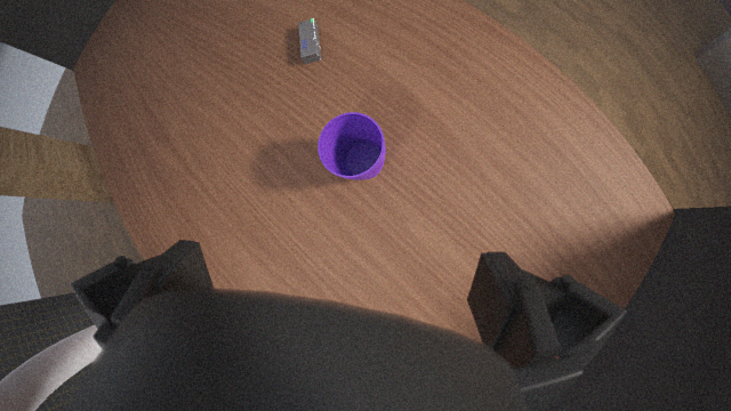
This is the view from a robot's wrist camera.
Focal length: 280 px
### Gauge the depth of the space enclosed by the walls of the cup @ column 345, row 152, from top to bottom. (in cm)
8.1

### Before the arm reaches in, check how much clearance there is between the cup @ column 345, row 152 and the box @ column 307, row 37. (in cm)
14.2

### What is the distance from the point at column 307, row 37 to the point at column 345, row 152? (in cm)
19.1

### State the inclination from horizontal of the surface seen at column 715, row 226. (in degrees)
90

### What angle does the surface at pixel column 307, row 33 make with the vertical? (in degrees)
90

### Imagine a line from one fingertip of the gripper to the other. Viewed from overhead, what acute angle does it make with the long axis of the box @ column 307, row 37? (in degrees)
79

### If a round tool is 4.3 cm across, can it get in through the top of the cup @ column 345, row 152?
Yes

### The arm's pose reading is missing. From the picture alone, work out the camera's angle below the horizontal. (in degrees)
80

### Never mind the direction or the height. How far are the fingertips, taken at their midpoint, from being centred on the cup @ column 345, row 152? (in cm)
9.6

